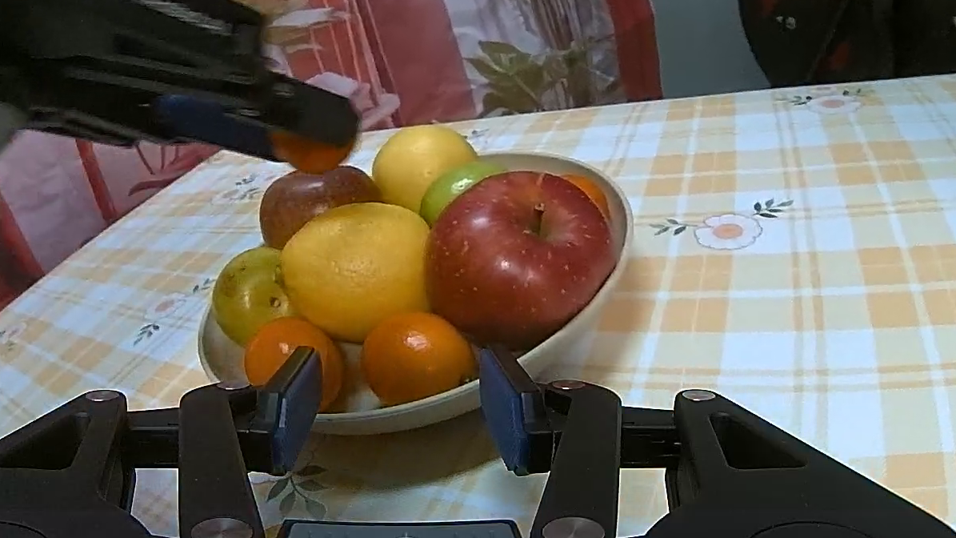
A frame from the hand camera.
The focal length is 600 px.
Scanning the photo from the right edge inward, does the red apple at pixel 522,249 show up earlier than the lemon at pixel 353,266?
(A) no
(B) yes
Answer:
(B)
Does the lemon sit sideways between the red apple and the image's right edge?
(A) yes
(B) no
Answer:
(B)
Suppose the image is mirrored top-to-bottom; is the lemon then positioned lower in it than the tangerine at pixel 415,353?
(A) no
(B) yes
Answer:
(B)
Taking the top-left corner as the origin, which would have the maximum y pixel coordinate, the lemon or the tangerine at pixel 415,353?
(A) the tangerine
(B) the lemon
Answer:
(A)
